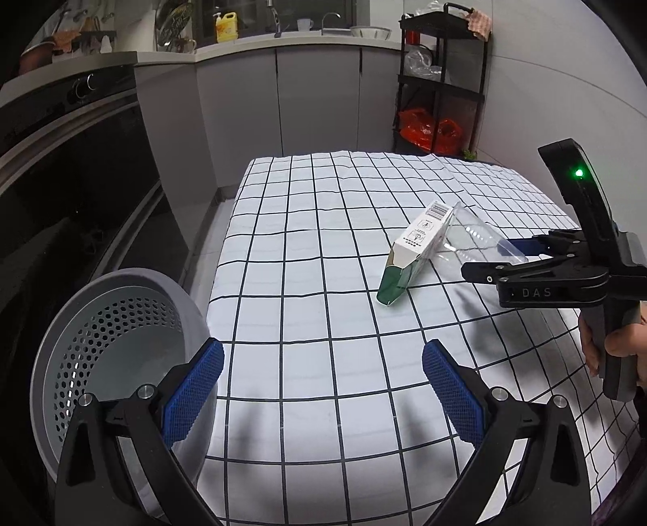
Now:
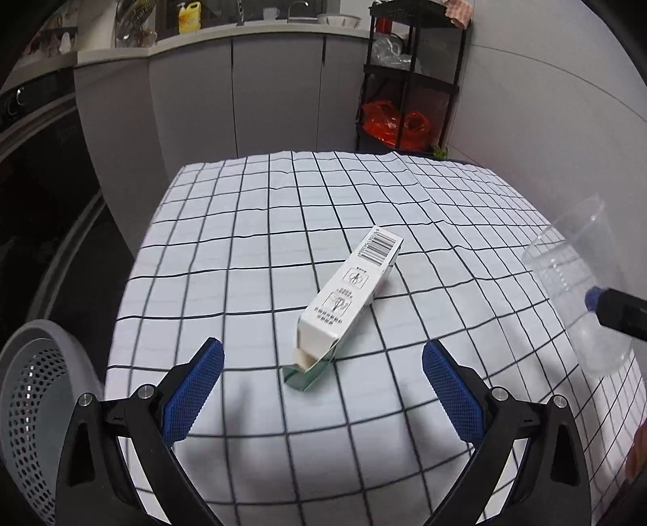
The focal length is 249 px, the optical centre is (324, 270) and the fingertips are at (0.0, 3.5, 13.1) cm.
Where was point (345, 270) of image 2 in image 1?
[418, 221]
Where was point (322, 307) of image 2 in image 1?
[408, 237]
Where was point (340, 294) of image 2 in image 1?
[417, 232]
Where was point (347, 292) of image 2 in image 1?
[422, 231]
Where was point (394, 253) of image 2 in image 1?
[445, 214]
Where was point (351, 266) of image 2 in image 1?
[422, 219]
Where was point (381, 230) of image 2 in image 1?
[434, 201]
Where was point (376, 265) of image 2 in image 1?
[438, 220]
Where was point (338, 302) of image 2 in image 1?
[417, 236]
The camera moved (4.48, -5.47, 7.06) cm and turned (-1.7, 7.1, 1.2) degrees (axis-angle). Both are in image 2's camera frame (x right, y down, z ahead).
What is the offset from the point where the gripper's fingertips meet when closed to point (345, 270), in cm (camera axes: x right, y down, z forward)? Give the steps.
In image 1: (418, 221)
Lens distortion: too large to triangulate
Estimated depth ≈ 15.5 cm
Right of the camera = (x − centre x) × depth ÷ focal length = (345 − 324) × 15.5 ÷ 249 = 1.3 cm
Down from the camera = (y − centre y) × depth ÷ focal length = (270 − 270) × 15.5 ÷ 249 = 0.0 cm
Offset = (right, down, depth) − fingertips = (1.3, 0.0, 15.5) − (0.0, 3.5, 13.1) = (1.3, -3.5, 2.4) cm
Between the fingers? no
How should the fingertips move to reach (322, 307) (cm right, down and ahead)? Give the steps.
In image 1: (408, 237)
Lens distortion: small
With the camera's turn undone = (408, 237) rotated by (1.7, -7.1, -1.2) degrees = (374, 229)
Disparity in y = 229 − 307 = -78 px
Pixels from centre = 229 − 270 = -41 px
Depth = (focal length × move down − pixels from centre × move ahead) ÷ disparity = (249 × (-5.47) − (-41) × 7.06) ÷ (-78) = (-1362.03 − (-289.46)) ÷ (-78) = -1072.57 ÷ (-78) = 13.8 cm
Right of the camera = (x − centre x) × depth ÷ focal length = (322 − 324) × 13.8 ÷ 249 = -0.1 cm
Down from the camera = (y − centre y) × depth ÷ focal length = (307 − 270) × 13.8 ÷ 249 = 2.1 cm
Offset = (right, down, depth) − fingertips = (-0.1, 2.1, 13.8) − (0.0, 3.5, 13.1) = (-0.1, -1.4, 0.7) cm
Between the fingers? maybe
